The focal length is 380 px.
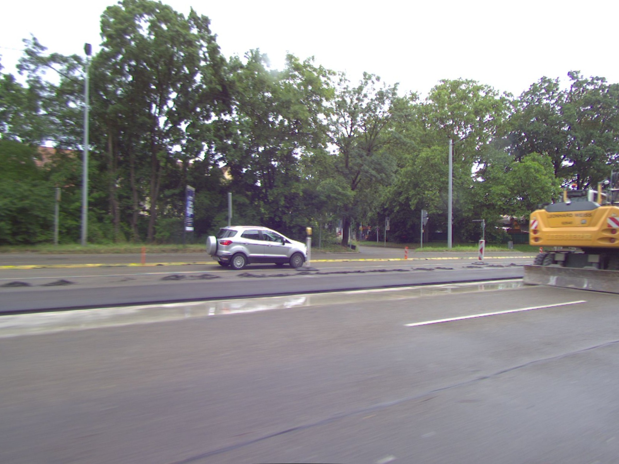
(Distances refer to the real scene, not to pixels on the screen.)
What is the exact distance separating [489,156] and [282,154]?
32739mm

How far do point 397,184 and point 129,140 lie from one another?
39740mm

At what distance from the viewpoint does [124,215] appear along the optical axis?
25386mm

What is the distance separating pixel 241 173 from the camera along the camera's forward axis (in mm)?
28552

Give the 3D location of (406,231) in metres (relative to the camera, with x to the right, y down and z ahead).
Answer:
(14.85, -0.13, 58.70)

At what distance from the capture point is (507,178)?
43677mm

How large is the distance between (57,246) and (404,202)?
1739 inches

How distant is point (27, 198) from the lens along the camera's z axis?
61.9 ft

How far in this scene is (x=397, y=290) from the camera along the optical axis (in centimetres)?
1027

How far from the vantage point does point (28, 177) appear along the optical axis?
19.8 meters

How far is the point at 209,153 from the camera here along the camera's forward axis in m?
29.6

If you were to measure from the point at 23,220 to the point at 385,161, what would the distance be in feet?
78.9

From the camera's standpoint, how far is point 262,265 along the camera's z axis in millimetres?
15155

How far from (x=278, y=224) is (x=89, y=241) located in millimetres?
13606

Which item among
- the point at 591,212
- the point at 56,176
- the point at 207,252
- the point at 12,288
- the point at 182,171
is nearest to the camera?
the point at 12,288

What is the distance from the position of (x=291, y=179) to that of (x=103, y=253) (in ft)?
41.2

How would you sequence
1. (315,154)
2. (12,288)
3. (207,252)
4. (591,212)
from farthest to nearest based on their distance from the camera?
1. (315,154)
2. (207,252)
3. (591,212)
4. (12,288)

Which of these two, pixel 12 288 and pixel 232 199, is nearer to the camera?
pixel 12 288

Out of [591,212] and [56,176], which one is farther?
[56,176]

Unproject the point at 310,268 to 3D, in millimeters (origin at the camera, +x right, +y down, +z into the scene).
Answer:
(23, 1334, 14620)

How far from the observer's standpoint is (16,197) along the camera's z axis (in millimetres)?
18826

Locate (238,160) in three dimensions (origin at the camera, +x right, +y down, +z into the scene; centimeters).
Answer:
(-539, -522, 2886)

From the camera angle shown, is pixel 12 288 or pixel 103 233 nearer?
pixel 12 288
